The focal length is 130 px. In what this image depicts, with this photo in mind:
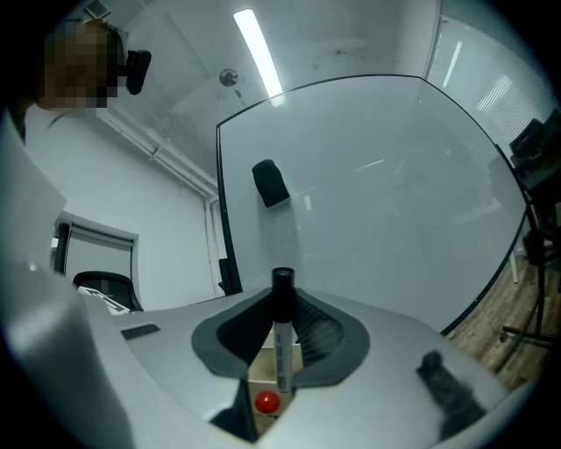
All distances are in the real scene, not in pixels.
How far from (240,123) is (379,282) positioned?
2.026 ft

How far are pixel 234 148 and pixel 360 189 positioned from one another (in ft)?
1.228

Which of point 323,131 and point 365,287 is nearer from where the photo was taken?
point 365,287

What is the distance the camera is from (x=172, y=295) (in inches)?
45.36

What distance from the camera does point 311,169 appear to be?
27.7 cm

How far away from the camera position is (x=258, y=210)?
11.16 inches

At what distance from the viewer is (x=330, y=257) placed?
0.220 m

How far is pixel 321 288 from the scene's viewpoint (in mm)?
209

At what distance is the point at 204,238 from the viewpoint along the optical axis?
2.083 meters

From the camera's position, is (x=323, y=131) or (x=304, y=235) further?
(x=323, y=131)

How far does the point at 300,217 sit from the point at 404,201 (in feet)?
0.707

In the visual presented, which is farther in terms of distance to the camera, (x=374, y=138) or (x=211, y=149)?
(x=211, y=149)

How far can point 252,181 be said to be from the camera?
1.022 ft

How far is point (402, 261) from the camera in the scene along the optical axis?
181 mm

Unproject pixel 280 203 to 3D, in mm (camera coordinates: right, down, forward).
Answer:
(-3, -40, 253)

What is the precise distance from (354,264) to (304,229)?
0.357 feet

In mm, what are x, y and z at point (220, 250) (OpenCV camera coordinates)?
(-1113, 477, 2233)

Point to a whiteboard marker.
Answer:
[283,350]
